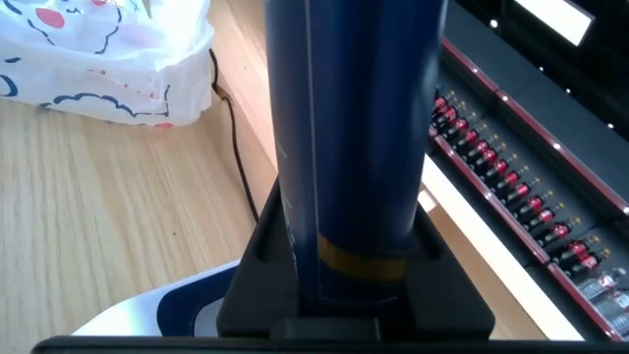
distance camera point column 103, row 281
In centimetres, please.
About 16.5 centimetres.
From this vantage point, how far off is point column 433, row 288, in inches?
About 2.8 inches.
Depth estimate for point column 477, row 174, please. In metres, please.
About 1.752 metres.
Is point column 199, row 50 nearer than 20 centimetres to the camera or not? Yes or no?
No.
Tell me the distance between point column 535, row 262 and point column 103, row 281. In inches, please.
About 74.7 inches.
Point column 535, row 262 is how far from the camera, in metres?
About 1.586 metres.
